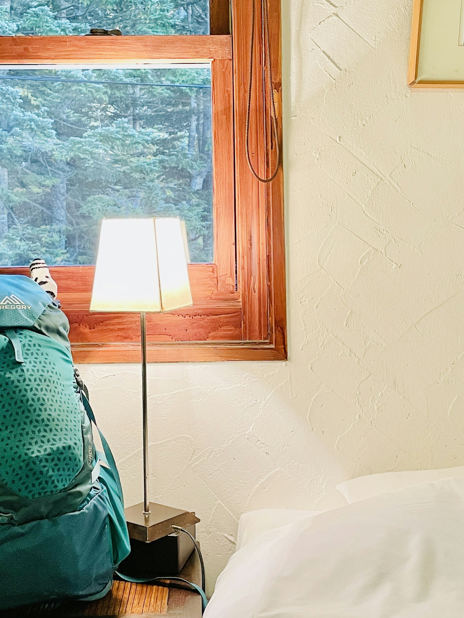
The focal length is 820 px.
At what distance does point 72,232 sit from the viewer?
1.79 meters

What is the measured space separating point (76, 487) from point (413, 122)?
3.25 ft

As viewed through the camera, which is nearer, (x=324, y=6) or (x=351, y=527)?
(x=351, y=527)

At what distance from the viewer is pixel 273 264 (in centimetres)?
173

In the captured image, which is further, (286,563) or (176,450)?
(176,450)

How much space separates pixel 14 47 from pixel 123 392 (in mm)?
777

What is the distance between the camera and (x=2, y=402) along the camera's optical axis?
1.34 m

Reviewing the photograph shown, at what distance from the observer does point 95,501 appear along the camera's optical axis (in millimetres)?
1401

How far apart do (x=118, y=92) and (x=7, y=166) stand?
290 mm

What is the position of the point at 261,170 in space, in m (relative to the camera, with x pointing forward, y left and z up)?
(1.72, -0.06, 0.29)

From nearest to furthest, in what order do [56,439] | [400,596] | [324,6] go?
[400,596] → [56,439] → [324,6]

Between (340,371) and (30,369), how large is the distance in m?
0.68

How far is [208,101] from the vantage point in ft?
5.85

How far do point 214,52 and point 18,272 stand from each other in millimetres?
644

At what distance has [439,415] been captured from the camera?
1.76 m

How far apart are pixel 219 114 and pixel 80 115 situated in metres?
0.30

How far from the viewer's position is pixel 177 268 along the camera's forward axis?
5.04ft

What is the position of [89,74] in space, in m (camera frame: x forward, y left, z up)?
(1.77, 0.31, 0.51)

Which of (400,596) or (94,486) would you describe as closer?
(400,596)

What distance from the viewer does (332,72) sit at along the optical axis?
169 centimetres

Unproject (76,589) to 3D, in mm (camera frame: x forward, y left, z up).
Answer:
(1372, 251, -451)

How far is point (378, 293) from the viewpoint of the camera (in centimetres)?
174

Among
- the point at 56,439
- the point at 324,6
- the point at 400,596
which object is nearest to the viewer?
the point at 400,596
